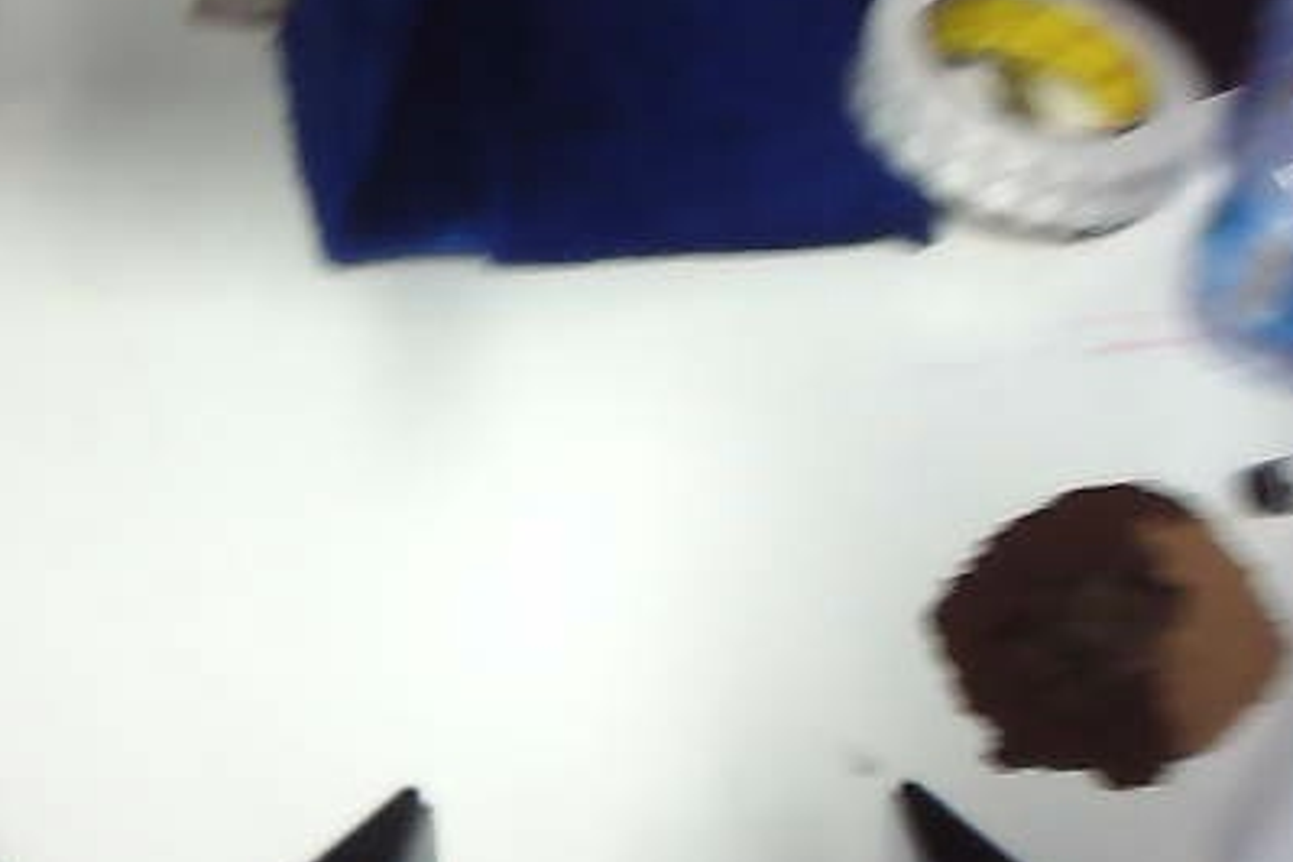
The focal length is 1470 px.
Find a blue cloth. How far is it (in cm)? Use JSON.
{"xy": [533, 76], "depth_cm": 51.1}
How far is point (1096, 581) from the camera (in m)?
0.411
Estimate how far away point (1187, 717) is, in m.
0.386
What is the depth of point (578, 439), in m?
0.435
